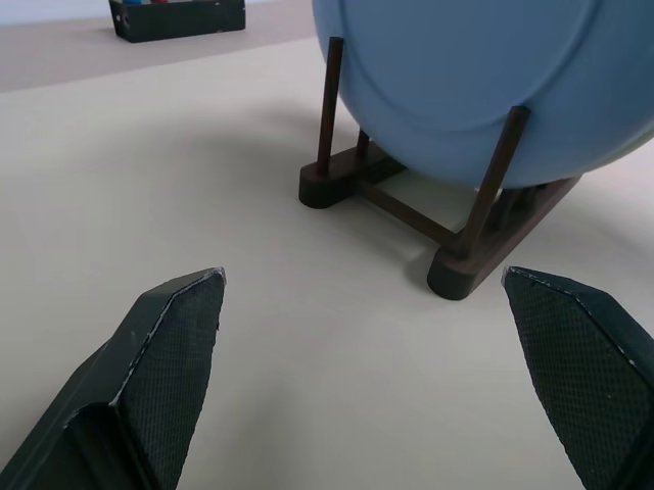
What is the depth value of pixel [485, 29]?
16.4 cm

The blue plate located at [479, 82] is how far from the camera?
17.7 cm

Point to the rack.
[479, 260]

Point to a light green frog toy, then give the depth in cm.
This photo doesn't show any light green frog toy.

